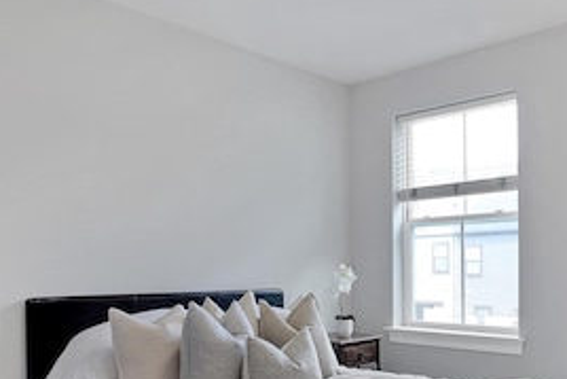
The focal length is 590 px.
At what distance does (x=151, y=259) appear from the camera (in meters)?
3.32

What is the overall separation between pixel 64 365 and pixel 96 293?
1.56 feet

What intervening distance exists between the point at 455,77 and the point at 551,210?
1136 millimetres

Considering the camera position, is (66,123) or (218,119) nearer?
(66,123)

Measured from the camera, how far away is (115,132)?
10.8ft

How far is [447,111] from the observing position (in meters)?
4.21

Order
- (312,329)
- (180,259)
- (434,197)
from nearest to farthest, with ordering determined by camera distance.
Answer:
(312,329) → (180,259) → (434,197)

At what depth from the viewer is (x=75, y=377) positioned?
8.41 feet

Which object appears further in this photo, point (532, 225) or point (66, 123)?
point (532, 225)

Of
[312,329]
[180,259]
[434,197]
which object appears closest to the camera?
[312,329]

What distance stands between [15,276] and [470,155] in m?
2.94

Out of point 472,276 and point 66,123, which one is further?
point 472,276

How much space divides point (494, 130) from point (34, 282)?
2969mm

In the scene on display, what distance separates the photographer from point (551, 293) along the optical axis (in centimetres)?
351

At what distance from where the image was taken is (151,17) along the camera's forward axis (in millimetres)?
3540

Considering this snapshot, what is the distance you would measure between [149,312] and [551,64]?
9.14ft

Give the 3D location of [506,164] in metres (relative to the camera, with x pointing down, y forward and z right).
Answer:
(-0.14, 3.86, 1.45)

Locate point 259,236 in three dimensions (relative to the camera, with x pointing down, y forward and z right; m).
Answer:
(0.33, 3.96, -0.17)

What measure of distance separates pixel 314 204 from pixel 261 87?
93 centimetres

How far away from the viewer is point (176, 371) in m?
2.46

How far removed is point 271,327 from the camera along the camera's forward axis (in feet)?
9.34

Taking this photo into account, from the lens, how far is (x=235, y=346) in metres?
2.49

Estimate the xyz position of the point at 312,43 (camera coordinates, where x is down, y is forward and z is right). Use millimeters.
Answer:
(-915, 3948, 183)
